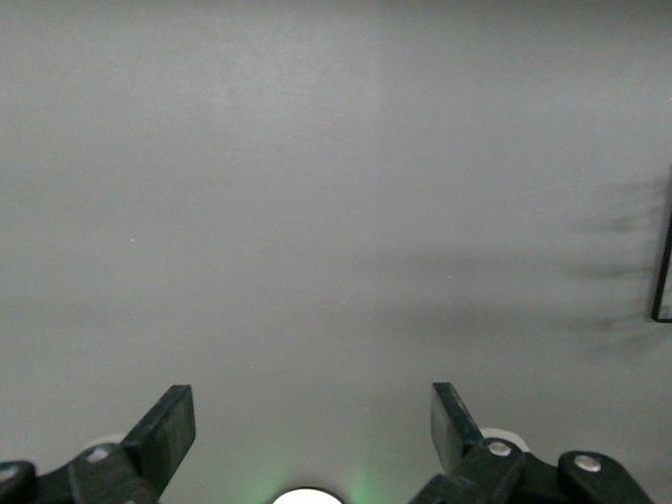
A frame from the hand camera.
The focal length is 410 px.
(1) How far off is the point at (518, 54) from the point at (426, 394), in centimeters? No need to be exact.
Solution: about 49 centimeters
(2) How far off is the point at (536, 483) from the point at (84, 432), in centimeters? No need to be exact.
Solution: about 81 centimeters
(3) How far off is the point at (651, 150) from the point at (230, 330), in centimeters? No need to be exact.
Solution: about 64 centimeters
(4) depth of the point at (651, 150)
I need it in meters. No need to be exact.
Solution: about 0.53 meters
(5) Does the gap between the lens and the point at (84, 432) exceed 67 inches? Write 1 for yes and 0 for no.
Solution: 0
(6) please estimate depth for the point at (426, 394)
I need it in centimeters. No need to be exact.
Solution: about 63 centimeters
